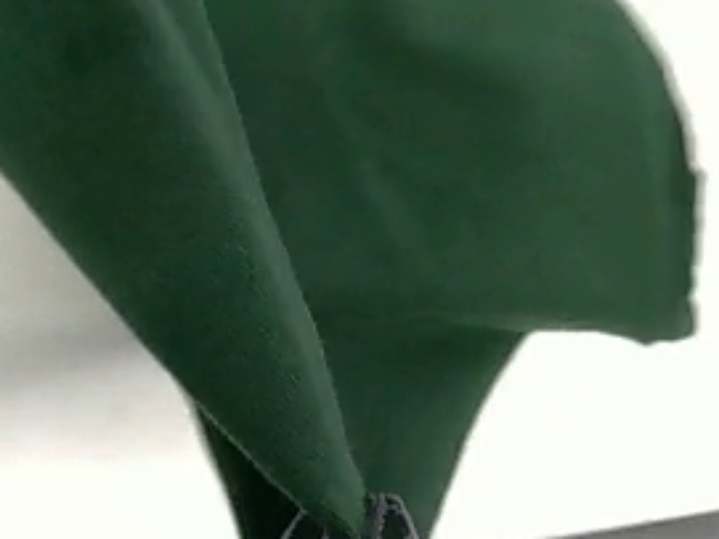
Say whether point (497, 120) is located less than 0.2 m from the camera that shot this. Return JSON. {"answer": false}
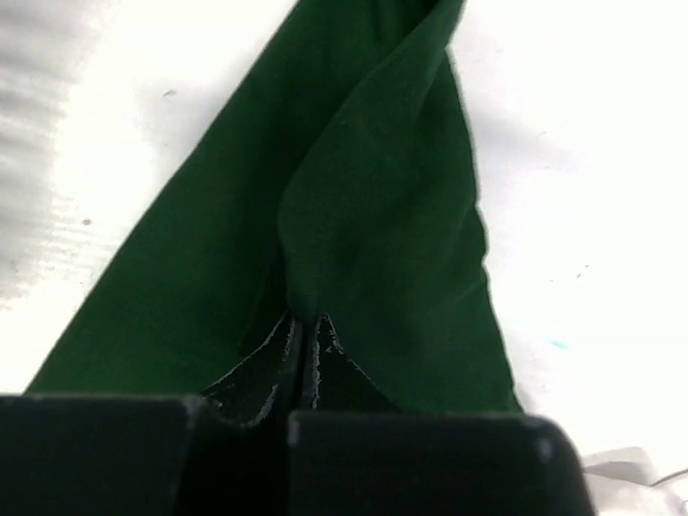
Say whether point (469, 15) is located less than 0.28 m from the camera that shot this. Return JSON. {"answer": true}
